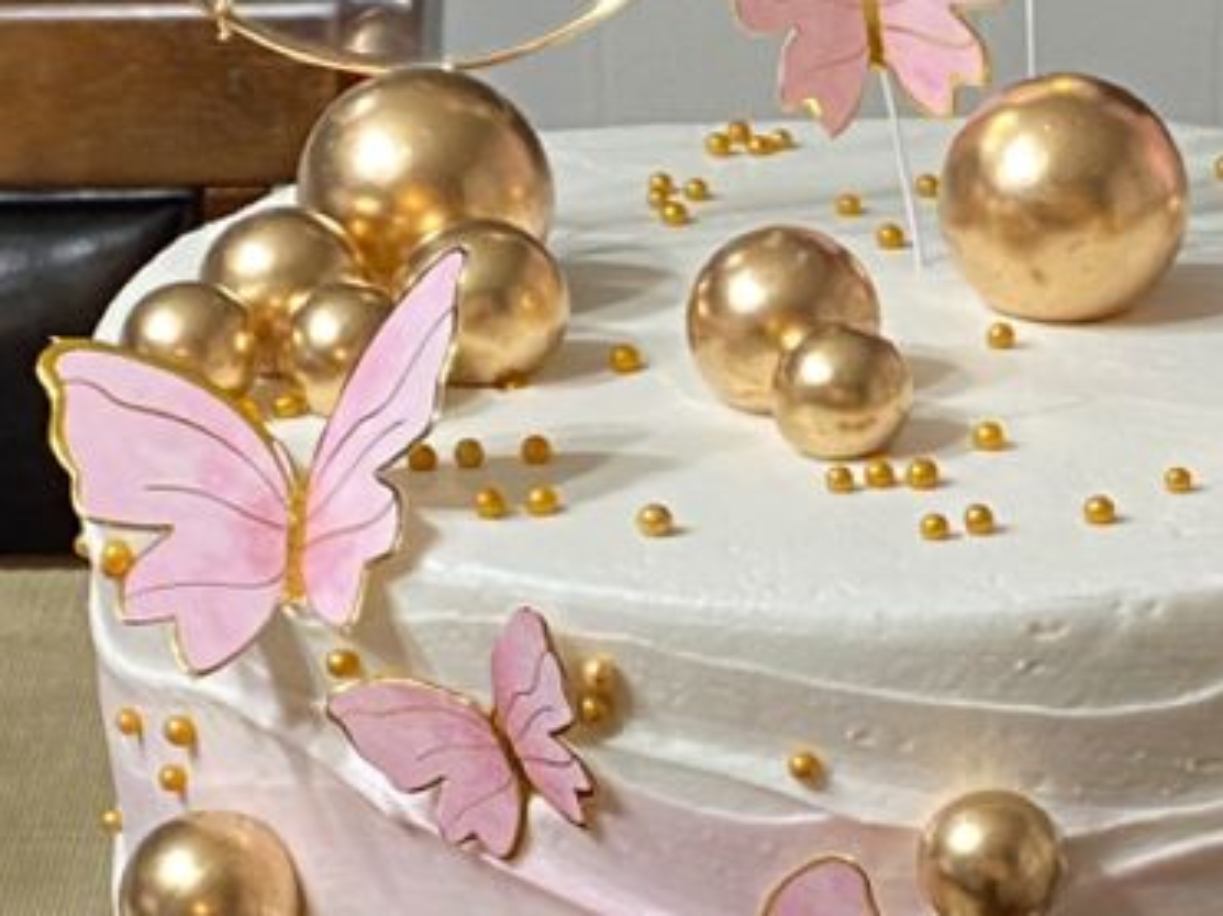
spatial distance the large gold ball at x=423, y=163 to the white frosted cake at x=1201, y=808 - 18.1 cm
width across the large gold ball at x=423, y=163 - 3.9 cm
